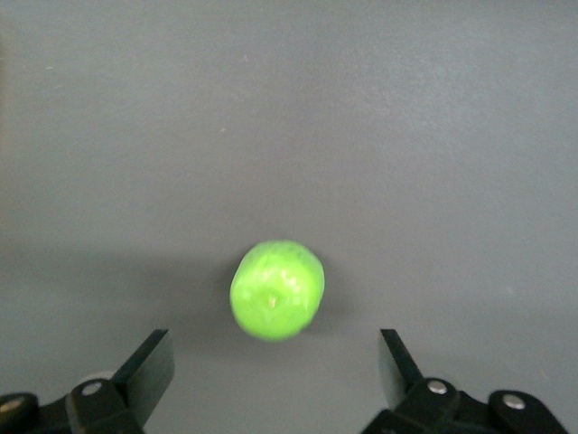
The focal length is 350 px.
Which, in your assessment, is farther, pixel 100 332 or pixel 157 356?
pixel 100 332

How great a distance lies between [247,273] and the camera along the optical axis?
261mm

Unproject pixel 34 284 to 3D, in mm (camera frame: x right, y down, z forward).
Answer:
(-239, 61, 322)

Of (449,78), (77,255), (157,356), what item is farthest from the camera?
(77,255)

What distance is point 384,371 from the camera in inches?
5.38

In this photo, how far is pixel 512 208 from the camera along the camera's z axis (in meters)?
0.302

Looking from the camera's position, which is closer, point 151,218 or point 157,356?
point 157,356

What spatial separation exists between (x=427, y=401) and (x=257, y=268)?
17.2cm

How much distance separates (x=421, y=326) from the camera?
0.314 metres

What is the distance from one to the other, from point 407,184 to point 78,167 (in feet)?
0.962

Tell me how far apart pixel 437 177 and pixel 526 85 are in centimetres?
10.6

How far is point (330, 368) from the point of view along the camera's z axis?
321 millimetres

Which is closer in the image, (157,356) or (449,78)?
(157,356)

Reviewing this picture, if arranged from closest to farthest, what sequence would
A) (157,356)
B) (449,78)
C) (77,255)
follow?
(157,356)
(449,78)
(77,255)

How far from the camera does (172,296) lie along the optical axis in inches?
12.56

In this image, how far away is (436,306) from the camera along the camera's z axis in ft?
1.025

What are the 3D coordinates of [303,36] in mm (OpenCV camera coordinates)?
(11, -154, 295)

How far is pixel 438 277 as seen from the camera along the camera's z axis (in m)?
0.310

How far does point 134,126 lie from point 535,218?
1.184 ft

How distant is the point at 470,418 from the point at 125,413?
0.094 metres

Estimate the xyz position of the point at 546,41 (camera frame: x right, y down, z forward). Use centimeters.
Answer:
(21.3, -14.8, 28.9)

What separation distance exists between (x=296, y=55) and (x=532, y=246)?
0.867 feet

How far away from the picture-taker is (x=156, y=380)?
0.134 metres
